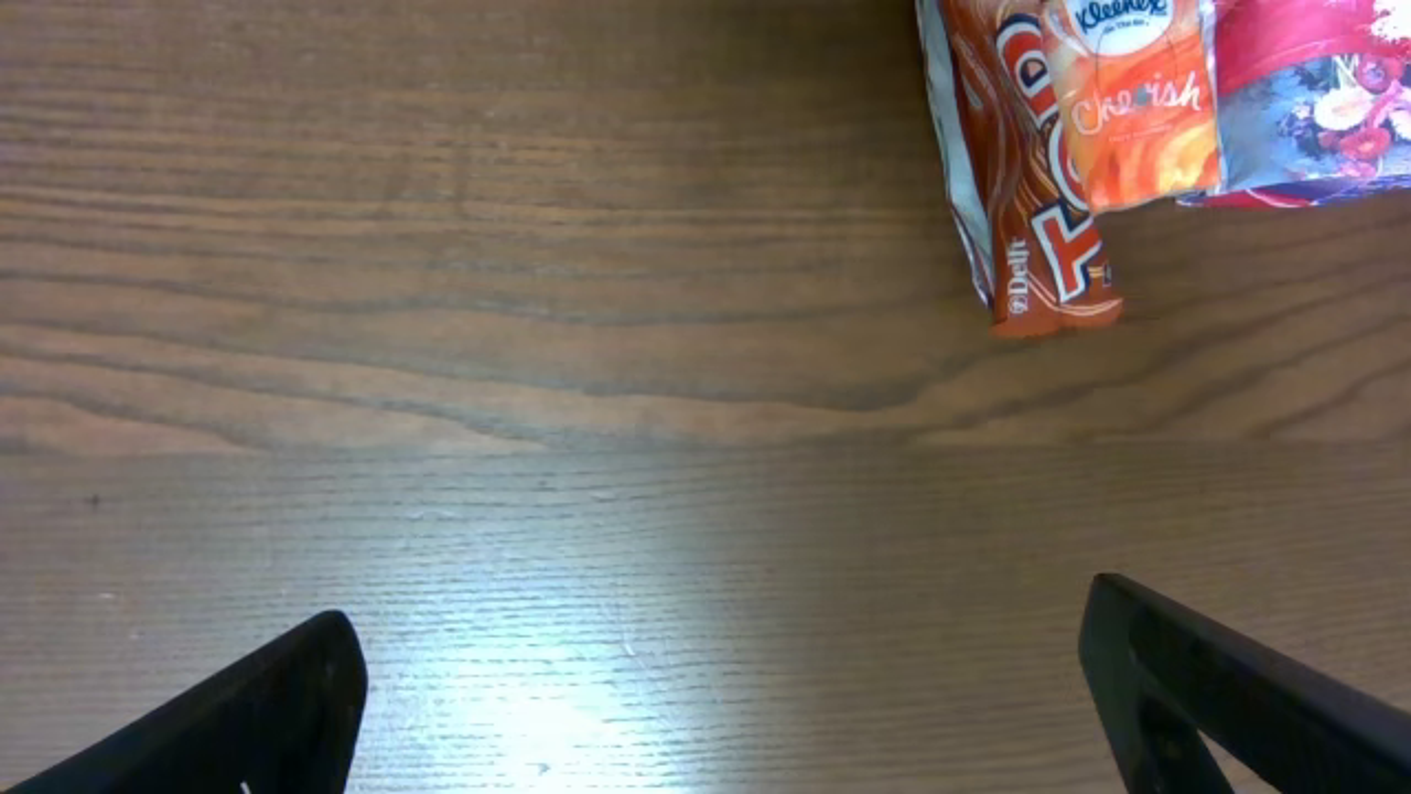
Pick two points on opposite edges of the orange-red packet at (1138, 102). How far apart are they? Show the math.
Real size: about 5.1 cm
Edges: (1060, 107), (1214, 98)
Size in the image = sqrt((1214 - 1060)^2 + (107 - 98)^2) = 154 px
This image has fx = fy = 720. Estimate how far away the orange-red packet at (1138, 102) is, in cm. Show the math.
Depth = focal length * real size / size in the image = 720 * 5.1 / 154 = 23.8 cm
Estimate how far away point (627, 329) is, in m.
0.263
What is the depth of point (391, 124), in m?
0.248
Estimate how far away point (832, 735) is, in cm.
28.9
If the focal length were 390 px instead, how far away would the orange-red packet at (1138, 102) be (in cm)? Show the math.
Depth = focal length * real size / size in the image = 390 * 5.1 / 154 = 12.9 cm
